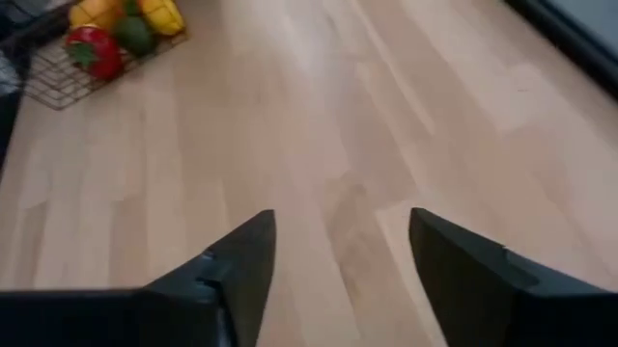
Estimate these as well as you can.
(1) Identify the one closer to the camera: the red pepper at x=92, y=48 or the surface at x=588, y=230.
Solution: The surface at x=588, y=230
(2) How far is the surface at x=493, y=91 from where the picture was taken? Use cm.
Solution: Roughly 33.1cm
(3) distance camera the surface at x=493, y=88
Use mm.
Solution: Roughly 332mm
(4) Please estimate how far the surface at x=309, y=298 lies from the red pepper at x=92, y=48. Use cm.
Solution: Roughly 47.2cm
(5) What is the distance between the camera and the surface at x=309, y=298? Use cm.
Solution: Roughly 28.1cm
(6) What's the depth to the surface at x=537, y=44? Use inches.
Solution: Roughly 13.5in
